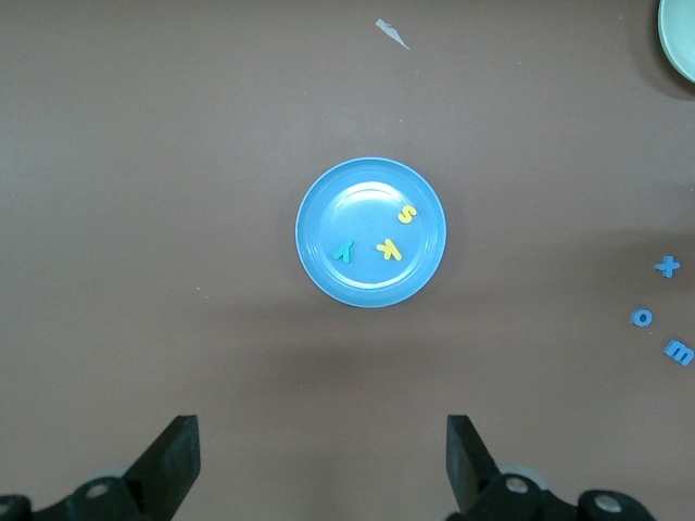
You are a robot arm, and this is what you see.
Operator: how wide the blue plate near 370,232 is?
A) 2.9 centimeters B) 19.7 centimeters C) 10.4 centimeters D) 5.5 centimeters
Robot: B) 19.7 centimeters
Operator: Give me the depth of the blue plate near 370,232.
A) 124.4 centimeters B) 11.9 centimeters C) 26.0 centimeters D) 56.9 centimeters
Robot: D) 56.9 centimeters
